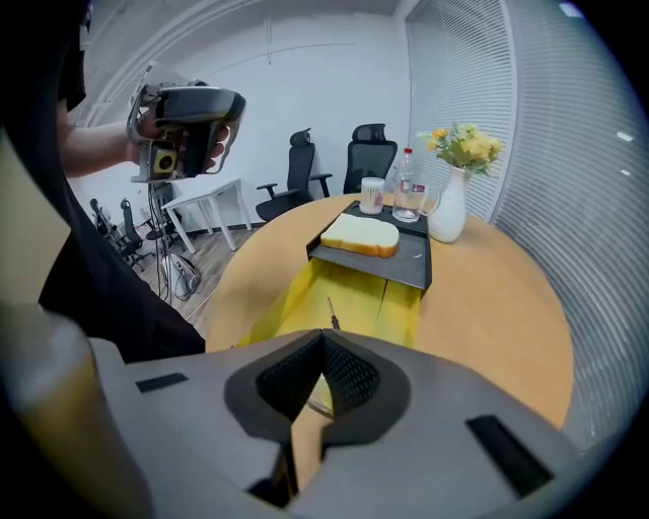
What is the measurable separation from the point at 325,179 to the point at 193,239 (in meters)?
2.346

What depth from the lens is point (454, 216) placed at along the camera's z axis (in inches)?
12.69

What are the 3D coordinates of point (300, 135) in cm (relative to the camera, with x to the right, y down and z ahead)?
(-25.0, -119.4, 126.5)

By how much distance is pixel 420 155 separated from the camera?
1.081 m

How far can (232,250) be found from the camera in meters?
1.719

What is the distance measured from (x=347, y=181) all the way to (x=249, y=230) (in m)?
1.528

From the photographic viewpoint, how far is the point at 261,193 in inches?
72.12

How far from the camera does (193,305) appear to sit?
1.095 metres

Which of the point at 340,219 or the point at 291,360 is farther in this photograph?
the point at 340,219

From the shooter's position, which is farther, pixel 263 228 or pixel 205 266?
pixel 205 266

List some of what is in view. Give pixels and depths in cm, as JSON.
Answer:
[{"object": "shaft", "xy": [334, 317], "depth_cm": 23.4}]

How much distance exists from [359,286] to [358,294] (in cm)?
1.8

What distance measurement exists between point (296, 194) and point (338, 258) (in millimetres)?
1293

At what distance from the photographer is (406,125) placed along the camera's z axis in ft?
3.803

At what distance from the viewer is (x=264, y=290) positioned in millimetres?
293

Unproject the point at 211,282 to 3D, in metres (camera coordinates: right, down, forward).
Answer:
(-1.157, 0.267, 1.318)

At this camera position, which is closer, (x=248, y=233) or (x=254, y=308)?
(x=254, y=308)

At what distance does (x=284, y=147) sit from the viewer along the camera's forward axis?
1488 mm
